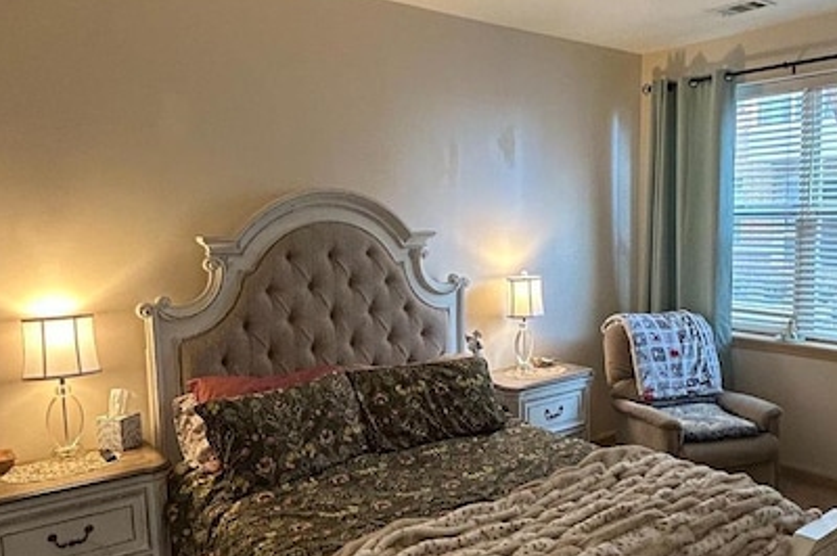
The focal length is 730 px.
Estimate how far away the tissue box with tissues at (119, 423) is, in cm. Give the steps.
Endpoints: (119, 388), (119, 458)
True size ≈ 25.7 cm
Apparent size = 458 − 388 = 70 px
Depth = focal length × true size / apparent size = 730 × 25.7 / 70 = 268.0 cm
